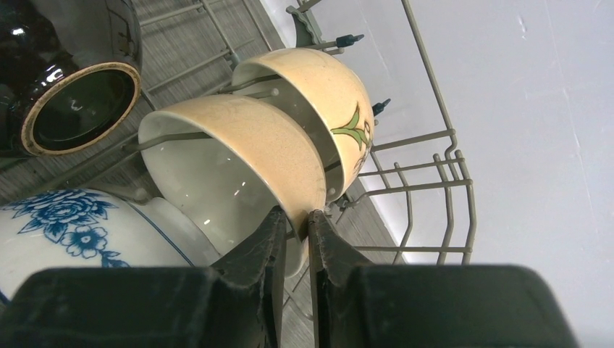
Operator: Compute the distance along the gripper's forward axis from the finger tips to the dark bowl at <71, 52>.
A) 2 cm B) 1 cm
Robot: A)
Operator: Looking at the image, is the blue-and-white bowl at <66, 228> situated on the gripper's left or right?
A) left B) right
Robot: A)
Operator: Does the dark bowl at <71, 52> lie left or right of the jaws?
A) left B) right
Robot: A)
